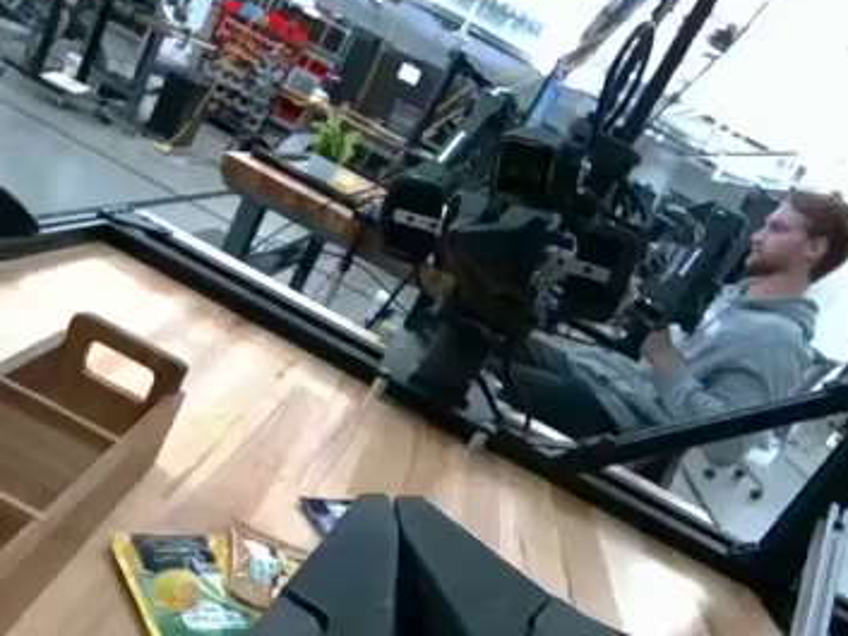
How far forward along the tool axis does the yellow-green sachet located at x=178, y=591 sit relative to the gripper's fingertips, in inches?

That'd be 7.5 in.

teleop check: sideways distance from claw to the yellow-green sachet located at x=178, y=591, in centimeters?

7.7 cm left or so.

